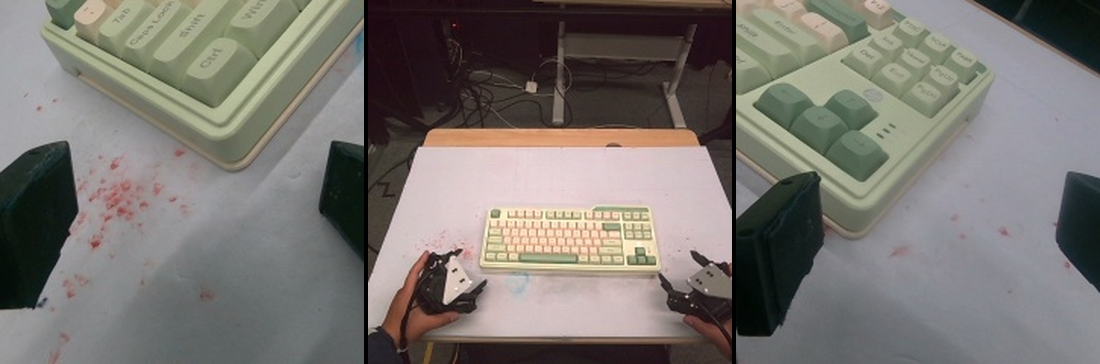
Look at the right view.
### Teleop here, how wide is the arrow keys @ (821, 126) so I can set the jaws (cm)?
1.7

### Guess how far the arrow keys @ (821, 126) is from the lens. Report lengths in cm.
13.0

